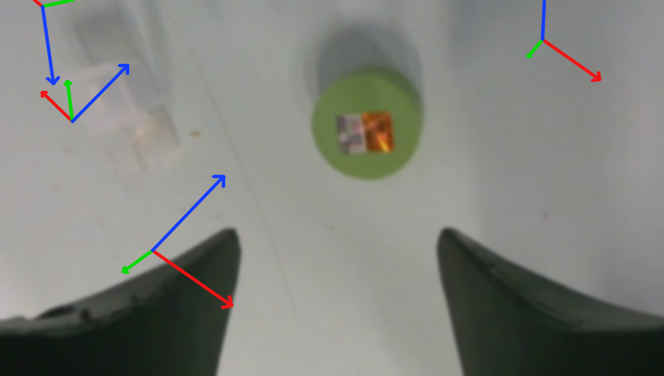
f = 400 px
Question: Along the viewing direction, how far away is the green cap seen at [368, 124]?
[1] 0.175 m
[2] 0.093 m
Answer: [1] 0.175 m

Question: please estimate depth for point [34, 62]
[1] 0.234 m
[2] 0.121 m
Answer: [1] 0.234 m

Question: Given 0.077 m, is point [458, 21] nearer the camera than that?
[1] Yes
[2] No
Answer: [2] No

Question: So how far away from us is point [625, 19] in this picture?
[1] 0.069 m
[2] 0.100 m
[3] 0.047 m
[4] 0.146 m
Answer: [4] 0.146 m

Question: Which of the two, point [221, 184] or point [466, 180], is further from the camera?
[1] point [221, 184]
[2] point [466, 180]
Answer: [1] point [221, 184]

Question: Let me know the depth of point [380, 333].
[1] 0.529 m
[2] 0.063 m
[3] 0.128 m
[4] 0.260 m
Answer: [4] 0.260 m

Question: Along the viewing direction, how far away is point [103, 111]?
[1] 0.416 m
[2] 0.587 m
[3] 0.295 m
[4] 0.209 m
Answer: [4] 0.209 m

